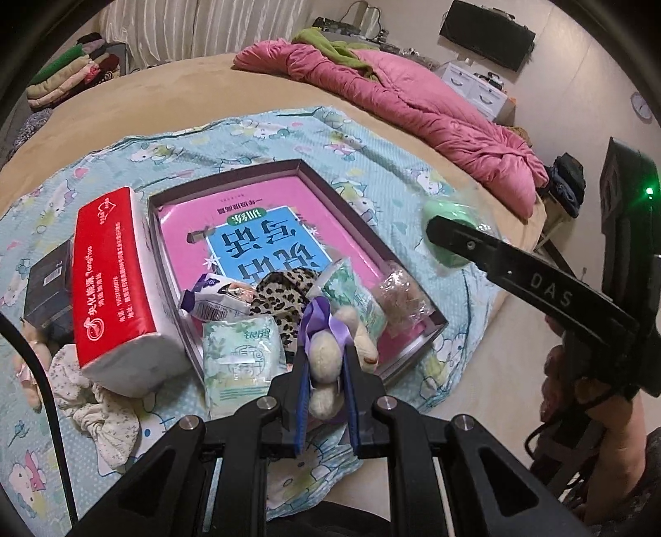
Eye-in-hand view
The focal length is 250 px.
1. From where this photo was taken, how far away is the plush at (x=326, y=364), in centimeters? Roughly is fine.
Roughly 11 cm.
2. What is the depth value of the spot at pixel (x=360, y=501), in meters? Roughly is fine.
The spot at pixel (x=360, y=501) sits about 0.52 m away.
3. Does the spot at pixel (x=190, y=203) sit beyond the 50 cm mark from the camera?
no
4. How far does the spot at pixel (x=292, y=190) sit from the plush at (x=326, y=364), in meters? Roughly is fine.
It's about 0.29 m.
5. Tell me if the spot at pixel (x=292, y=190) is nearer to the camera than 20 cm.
no
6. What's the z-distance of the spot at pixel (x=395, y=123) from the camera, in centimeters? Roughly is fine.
62 cm, roughly.
